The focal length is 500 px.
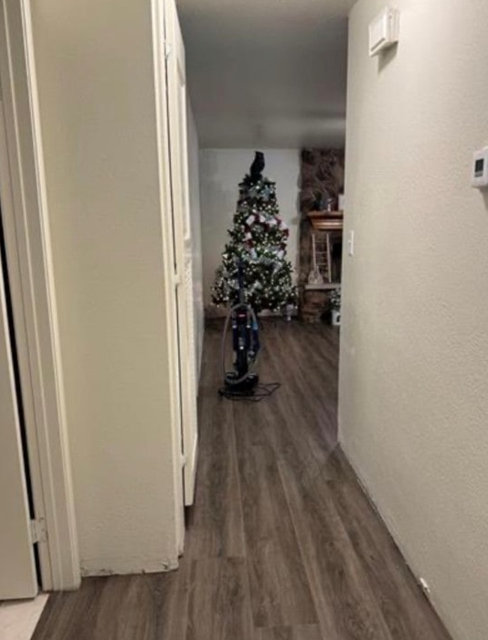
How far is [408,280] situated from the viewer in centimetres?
188

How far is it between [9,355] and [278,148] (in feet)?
19.3

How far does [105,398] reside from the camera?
180 centimetres

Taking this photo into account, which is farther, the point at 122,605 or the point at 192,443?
the point at 192,443

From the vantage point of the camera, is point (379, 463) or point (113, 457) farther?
point (379, 463)

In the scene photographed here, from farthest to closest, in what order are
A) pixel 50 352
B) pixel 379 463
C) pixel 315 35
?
pixel 315 35 > pixel 379 463 > pixel 50 352

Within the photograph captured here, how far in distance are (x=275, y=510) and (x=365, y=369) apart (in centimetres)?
80

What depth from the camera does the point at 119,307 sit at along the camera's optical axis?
5.73ft

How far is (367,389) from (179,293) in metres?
1.04

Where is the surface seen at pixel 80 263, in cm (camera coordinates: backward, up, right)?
(-171, 19, -56)

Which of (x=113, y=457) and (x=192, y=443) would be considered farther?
(x=192, y=443)

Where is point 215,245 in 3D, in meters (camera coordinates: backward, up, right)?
(-7.06, 1.06, -0.41)

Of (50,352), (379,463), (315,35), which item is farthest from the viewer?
(315,35)

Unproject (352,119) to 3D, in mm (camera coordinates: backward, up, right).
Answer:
(-2573, 1041, 563)

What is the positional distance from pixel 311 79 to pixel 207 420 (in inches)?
99.7

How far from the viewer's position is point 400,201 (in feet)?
6.39

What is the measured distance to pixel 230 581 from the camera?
6.12ft

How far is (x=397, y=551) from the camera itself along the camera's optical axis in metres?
2.00

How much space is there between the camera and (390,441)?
210cm

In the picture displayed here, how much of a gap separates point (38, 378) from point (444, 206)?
145 cm

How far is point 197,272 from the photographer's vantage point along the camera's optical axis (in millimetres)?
4398

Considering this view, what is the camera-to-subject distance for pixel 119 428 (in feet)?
6.00

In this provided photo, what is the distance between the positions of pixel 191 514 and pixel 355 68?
233 centimetres
